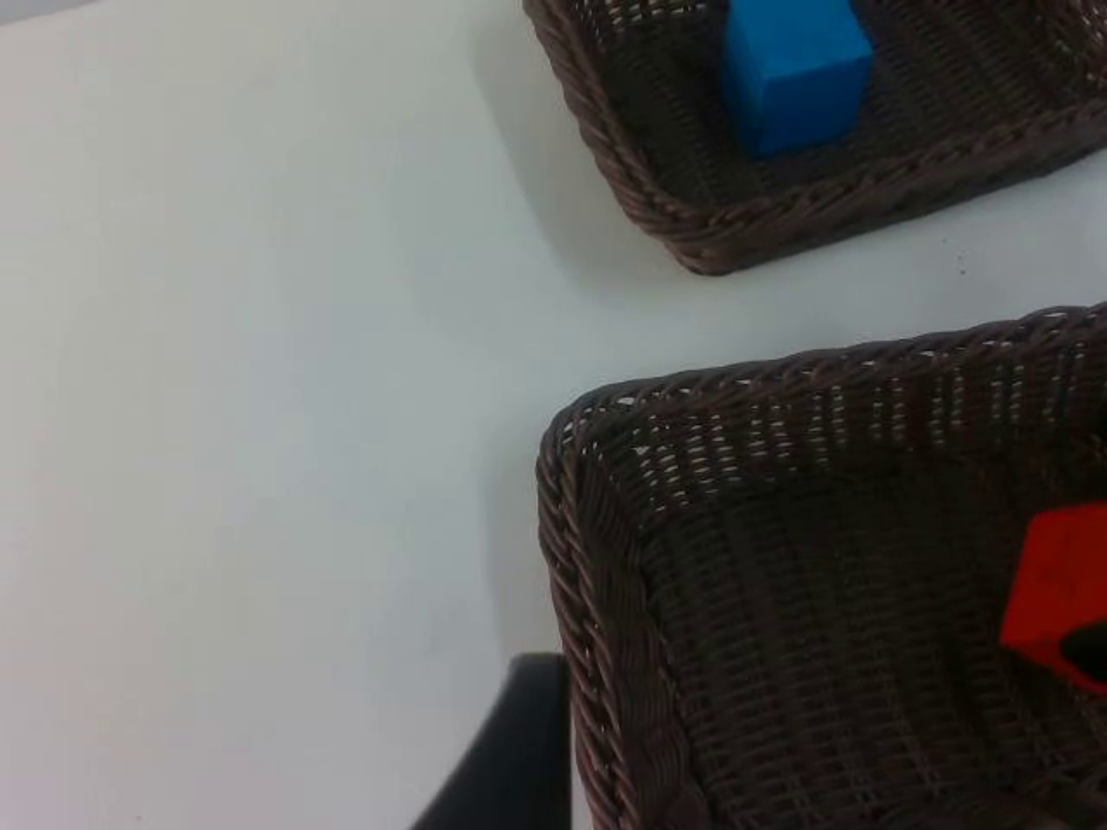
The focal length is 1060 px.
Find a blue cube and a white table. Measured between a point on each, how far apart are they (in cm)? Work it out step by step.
Blue cube: pixel (796, 71), depth ≈ 45.4 cm
White table: pixel (262, 383), depth ≈ 47.1 cm
Difference across the image ≈ 26.7 cm
Depth difference = 47.1 - 45.4 = 1.7 cm
Straight-line distance = sqrt(difference across the image^2 + depth difference^2) = sqrt(26.7^2 + 1.7^2) = 26.8 cm
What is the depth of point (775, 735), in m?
0.383
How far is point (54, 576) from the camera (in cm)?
43.1
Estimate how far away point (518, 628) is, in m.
0.416
